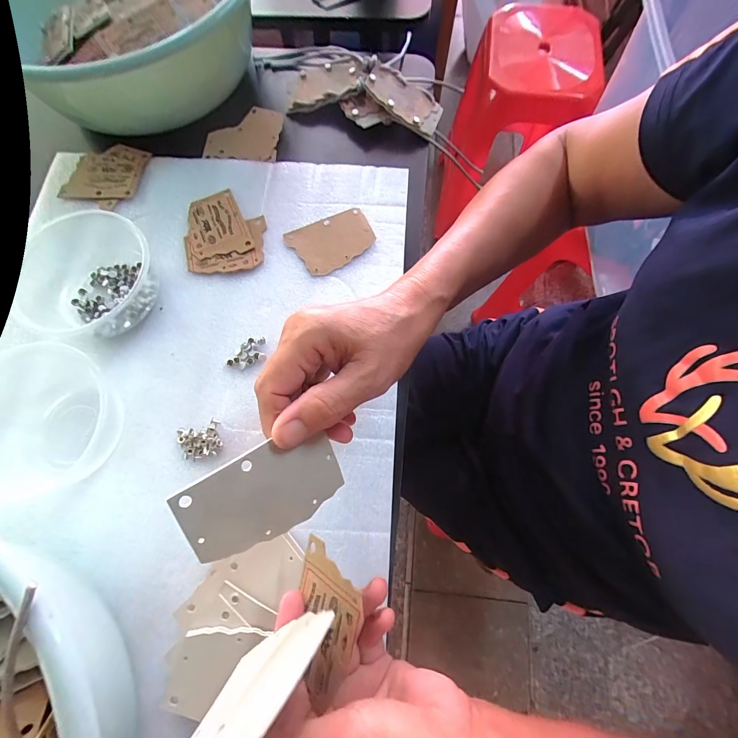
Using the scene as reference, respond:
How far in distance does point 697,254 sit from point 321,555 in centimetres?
26.9

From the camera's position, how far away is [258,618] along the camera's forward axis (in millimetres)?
230

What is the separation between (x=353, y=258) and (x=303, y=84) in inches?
9.73

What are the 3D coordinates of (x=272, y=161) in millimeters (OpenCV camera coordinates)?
(-103, -222, 372)

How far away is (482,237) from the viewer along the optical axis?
0.26 meters

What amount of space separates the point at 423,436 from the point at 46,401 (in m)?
0.38

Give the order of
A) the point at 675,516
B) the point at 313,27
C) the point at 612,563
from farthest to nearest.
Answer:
the point at 313,27 > the point at 612,563 > the point at 675,516

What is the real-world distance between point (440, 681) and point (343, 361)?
0.618 feet

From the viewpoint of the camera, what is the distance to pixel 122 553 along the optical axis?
0.826 ft

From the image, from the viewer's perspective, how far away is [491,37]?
864 mm

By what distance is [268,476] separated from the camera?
0.614 feet

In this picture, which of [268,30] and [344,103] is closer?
[344,103]

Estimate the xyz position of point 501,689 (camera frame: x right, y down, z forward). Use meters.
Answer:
(0.320, 0.778, 0.846)

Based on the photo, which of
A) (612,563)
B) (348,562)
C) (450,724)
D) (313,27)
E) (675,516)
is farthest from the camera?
(313,27)

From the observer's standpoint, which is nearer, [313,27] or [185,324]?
[185,324]

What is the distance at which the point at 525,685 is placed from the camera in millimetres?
841

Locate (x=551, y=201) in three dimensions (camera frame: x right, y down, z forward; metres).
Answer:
(0.148, -0.135, 0.281)

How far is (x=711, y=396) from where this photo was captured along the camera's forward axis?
182 mm

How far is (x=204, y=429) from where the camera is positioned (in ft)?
0.92

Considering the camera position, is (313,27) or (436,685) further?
(313,27)

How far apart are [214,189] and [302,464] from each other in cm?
31.0

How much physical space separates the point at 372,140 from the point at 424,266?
0.758 feet

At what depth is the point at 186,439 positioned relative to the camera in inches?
10.75
